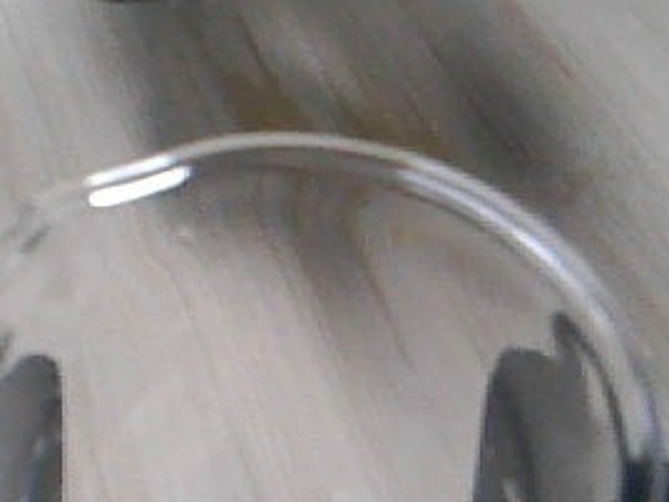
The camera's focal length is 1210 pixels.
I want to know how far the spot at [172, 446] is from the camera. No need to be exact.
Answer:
approx. 11 centimeters
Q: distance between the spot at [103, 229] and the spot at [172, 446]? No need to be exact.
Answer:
approx. 3 centimeters
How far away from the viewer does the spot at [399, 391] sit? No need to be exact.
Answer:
approx. 11 centimeters
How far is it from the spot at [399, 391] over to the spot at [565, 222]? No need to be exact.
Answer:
approx. 10 centimeters
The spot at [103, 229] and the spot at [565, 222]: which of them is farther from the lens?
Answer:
the spot at [565, 222]
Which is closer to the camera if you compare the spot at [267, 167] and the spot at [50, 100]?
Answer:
the spot at [267, 167]
